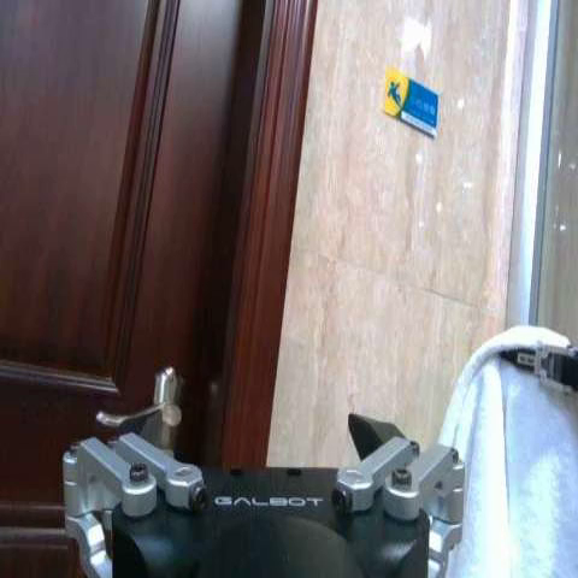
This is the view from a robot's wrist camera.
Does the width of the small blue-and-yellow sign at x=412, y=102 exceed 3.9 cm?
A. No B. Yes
B

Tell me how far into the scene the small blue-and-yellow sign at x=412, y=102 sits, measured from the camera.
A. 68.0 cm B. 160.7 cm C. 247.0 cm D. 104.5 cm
A

